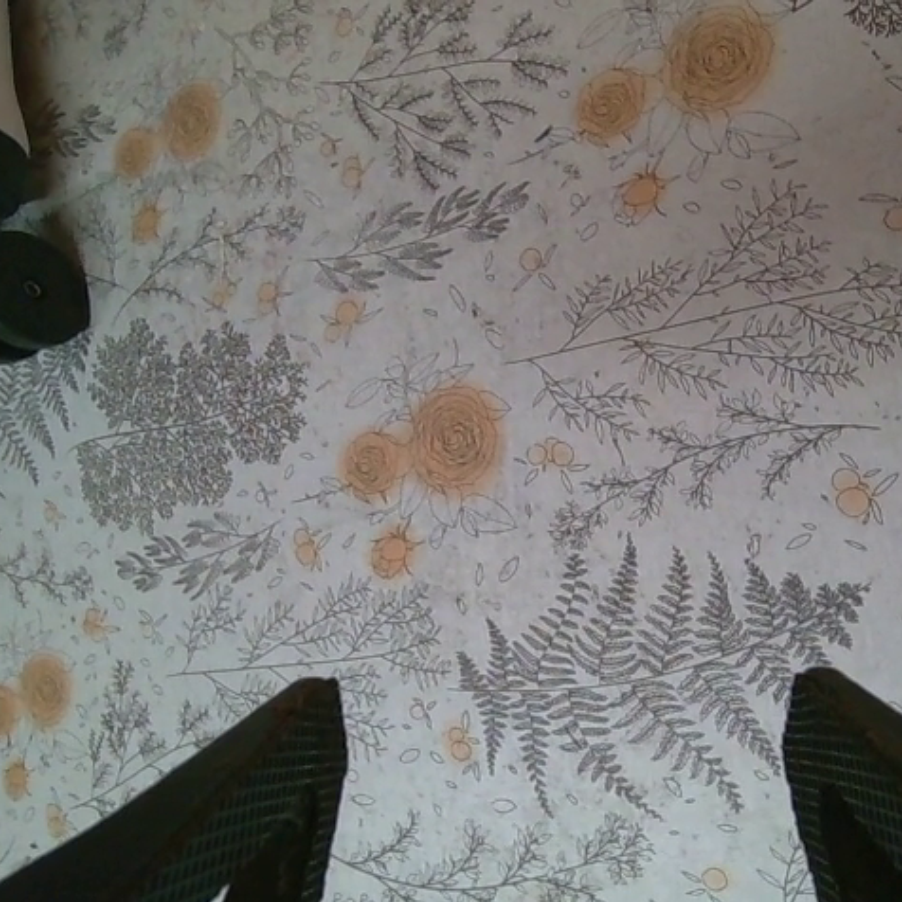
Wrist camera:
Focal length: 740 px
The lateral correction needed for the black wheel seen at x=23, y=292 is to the left.
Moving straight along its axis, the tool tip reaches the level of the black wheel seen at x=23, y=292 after 279mm.
